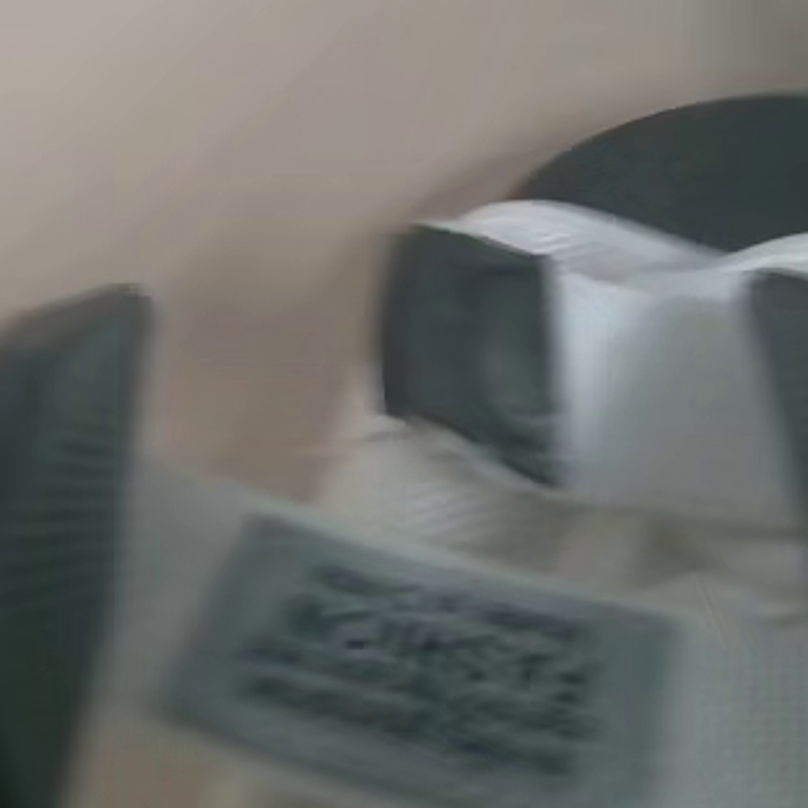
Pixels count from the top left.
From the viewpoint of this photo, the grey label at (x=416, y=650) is 8.2 cm away.
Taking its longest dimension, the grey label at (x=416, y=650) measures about 3.9 cm.
